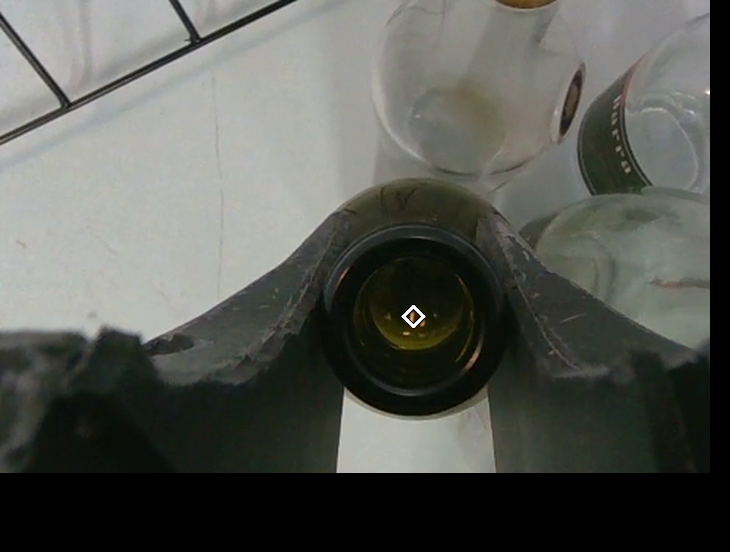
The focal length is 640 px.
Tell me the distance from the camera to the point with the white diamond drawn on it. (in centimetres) Around 11.4 centimetres
